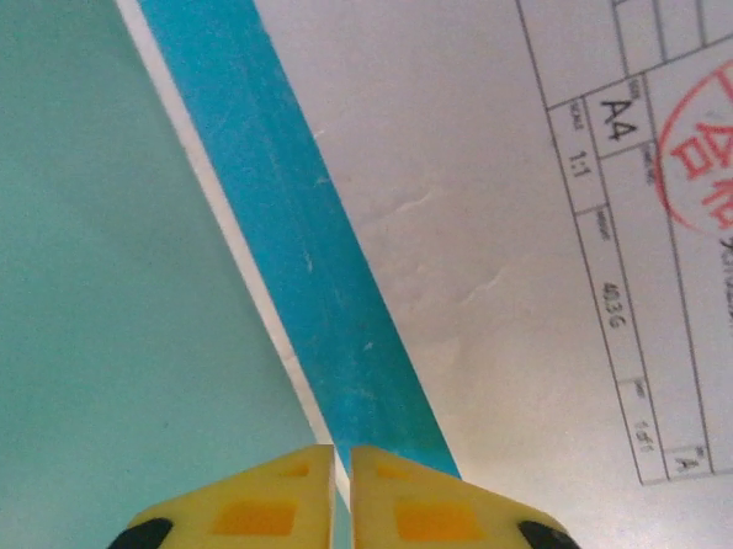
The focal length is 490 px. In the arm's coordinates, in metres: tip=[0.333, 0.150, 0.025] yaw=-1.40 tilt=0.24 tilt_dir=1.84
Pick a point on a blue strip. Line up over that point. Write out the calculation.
Blue strip: pixel (213, 42)
Where the gripper would land: (357, 423)
Offset right in the image ≈ -0.026 m
Offset up in the image ≈ 0.073 m
Image right, in the arm's axes = (cos(yaw), sin(yaw)) = (cos(-1.40), sin(-1.40)) = (0.170, -0.985)
Image up, in the arm's axes = (-sin(yaw), cos(yaw)) = (0.985, 0.170)
Move = offset right * image right + offset up * image up = -0.026 * (0.170, -0.985) + 0.073 * (0.985, 0.170) = (0.067, 0.038) m
Target = tip + move = (0.333, 0.150) + (0.067, 0.038) = (0.400, 0.188) m
Length of the move = sqrt(0.067^2 + 0.038^2) = 0.077 m
Lined up to begin with (within 0.02 m)? 0.077 >= 0.02, so no
